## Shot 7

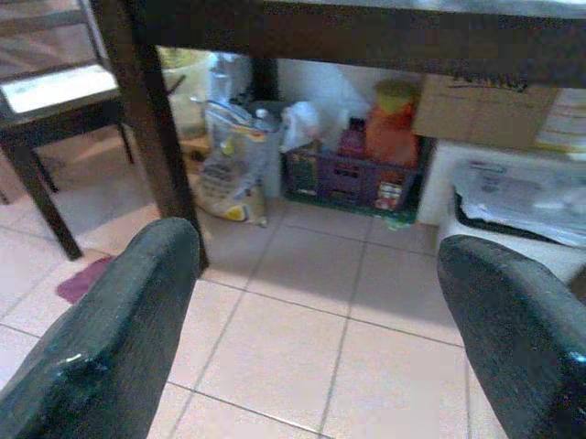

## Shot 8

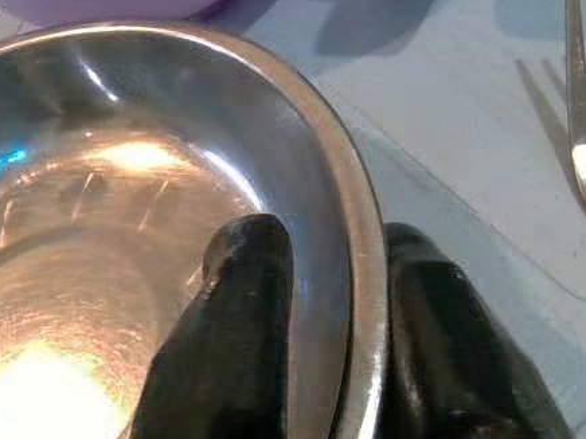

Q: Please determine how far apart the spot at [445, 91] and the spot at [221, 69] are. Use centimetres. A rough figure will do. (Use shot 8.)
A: 7
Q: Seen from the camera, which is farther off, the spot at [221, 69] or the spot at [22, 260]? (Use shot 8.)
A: spot at [22, 260]
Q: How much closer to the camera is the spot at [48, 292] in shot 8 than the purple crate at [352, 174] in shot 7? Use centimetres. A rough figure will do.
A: 99
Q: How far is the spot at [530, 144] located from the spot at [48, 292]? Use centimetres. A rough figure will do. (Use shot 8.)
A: 13
